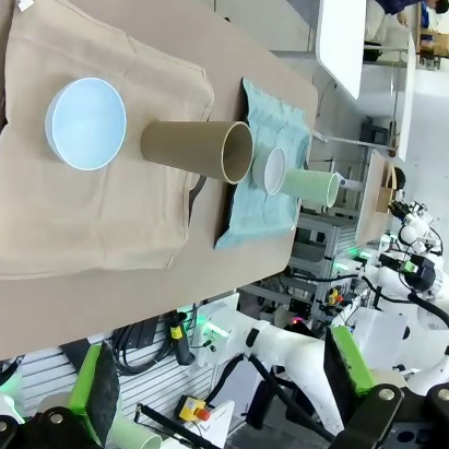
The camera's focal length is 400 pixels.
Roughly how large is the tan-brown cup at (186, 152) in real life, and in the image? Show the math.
True size ≈ 16.7 cm
Endpoints: (142, 152), (251, 152)
Apparent size = 251 − 142 = 109 px
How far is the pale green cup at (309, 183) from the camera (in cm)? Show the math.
True size ≈ 13.8 cm
Endpoints: (286, 176), (337, 192)
Apparent size = √((337 − 286)² + (192 − 176)²) = 53 px
Distance = focal length × true size ÷ apparent size = 400 × 13.8 ÷ 53 = 104.2 cm
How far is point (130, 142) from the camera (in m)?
0.595
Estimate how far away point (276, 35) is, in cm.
281.7
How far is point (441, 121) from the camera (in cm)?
457.1
